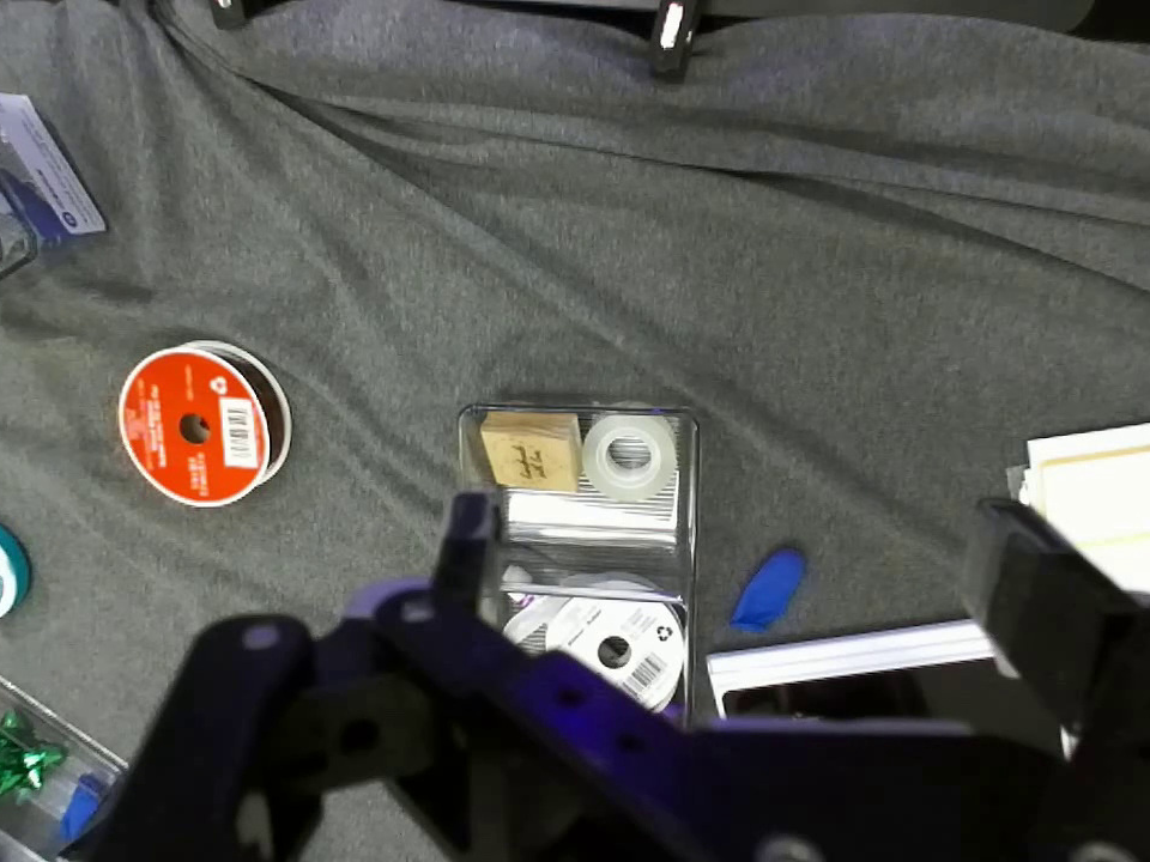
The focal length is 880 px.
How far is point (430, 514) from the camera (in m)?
0.555
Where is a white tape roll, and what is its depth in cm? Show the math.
Position in the image: (628, 483)
Edge pixels: (583, 458), (676, 458)
Apparent size = 676 - 583 = 93 px
True size ~ 5.3 cm
Distance = focal length * true size / apparent size = 880 * 5.3 / 93 = 50.2 cm
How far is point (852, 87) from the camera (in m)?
0.441
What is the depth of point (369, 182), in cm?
49.7
